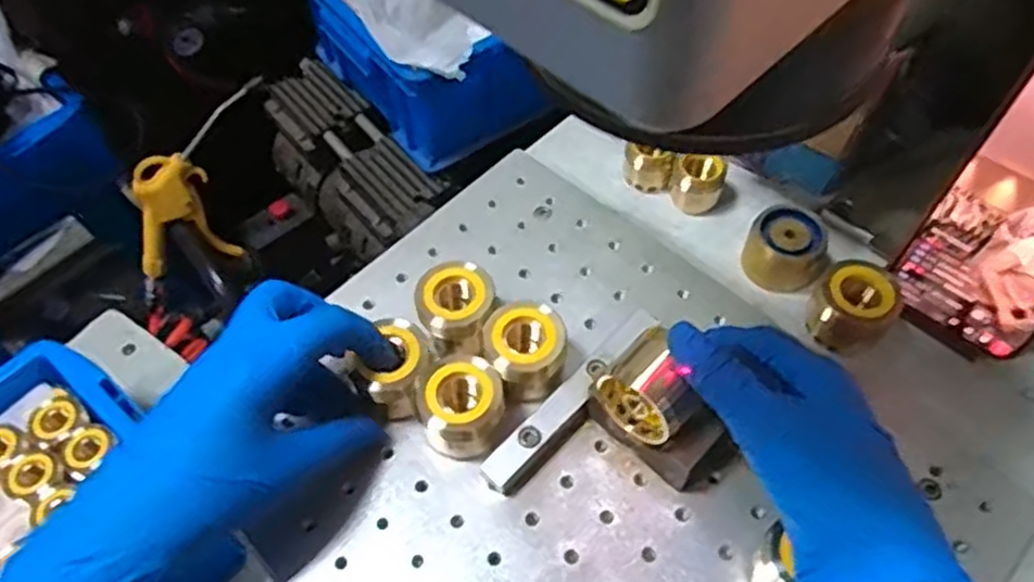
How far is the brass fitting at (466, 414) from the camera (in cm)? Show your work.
Opposite edges: (461, 355), (461, 460)
Actual size ≈ 5.1 cm
Size in the image = 460 - 355 = 105 px
Focal length ≈ 760 px
Depth = focal length · actual size / size in the image = 760 · 5.1 / 105 = 36.9 cm
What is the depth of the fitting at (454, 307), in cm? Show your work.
Opposite edges: (453, 261), (453, 352)
Actual size ≈ 4.8 cm
Size in the image = 352 - 261 = 91 px
Depth = focal length · actual size / size in the image = 760 · 4.8 / 91 = 40.1 cm
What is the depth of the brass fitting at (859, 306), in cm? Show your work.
Opposite edges: (808, 307), (902, 306)
Actual size ≈ 4.9 cm
Size in the image = √((902 - 808)² + (307 - 306)²) = 94 px
Depth = focal length · actual size / size in the image = 760 · 4.9 / 94 = 39.6 cm
